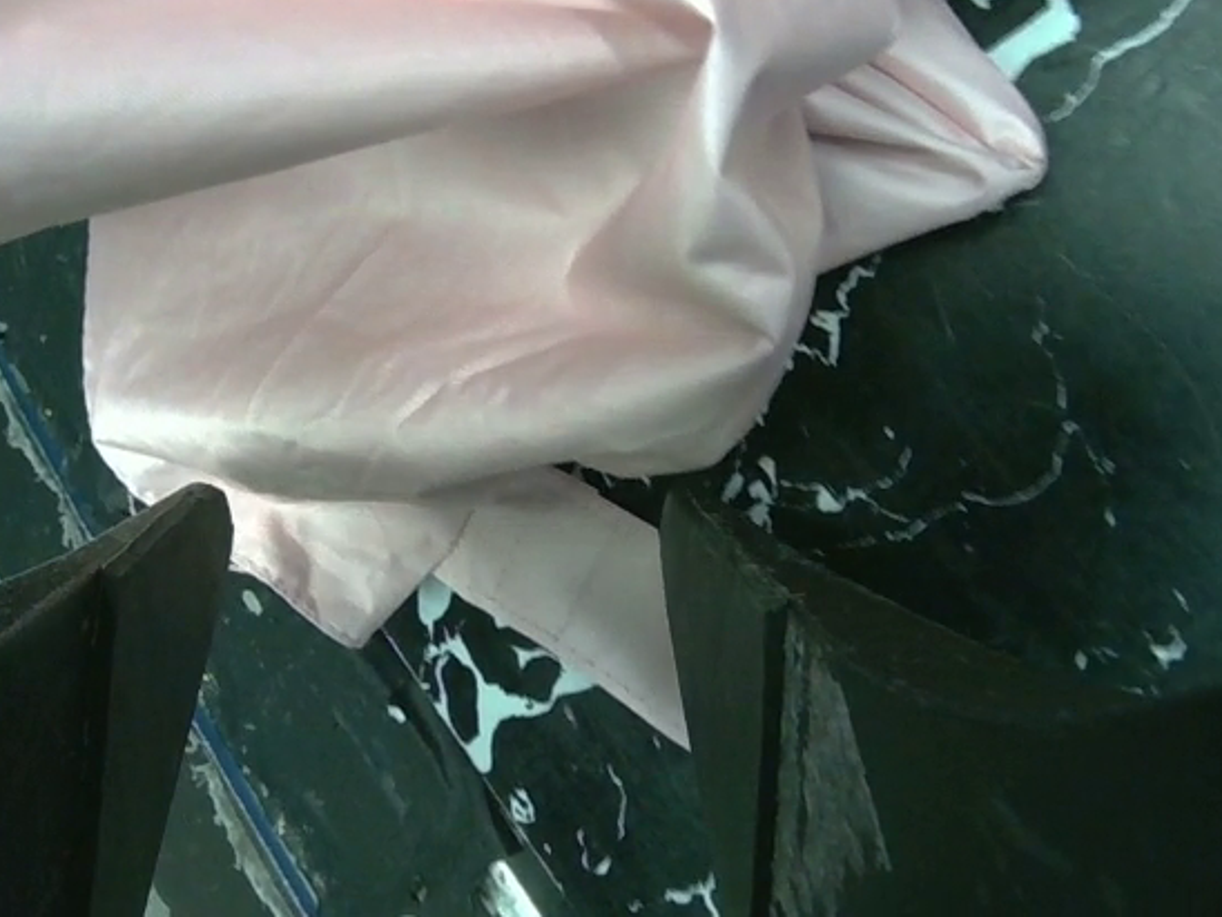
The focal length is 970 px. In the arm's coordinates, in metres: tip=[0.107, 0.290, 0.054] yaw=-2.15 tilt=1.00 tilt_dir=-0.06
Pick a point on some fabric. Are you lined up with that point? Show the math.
Fabric: at (471, 108)
Spot straight below the gripper: (541, 484)
Gap right in the picture ≈ 0.039 m (measured parallel to the ground, though from here the point appears left of the landing spot)
Gap up in the picture ≈ 0.047 m
Picture right, in the arm's axes = (cos(yaw), sin(yaw)) = (cos(-2.15), sin(-2.15)) = (-0.547, -0.837)
Picture up, in the arm's axes = (-sin(yaw), cos(yaw)) = (0.837, -0.547)
Move = gap right × picture right + gap up × picture up = 0.039 × (-0.547, -0.837) + 0.047 × (0.837, -0.547) = (0.018, -0.058) m
Target = tip + move = (0.107, 0.290) + (0.018, -0.058) = (0.125, 0.232) m
Length of the move = √(0.018² + (-0.058)²) = 0.061 m
Lined up (within 0.02 m)? 0.061 ≥ 0.02, so no
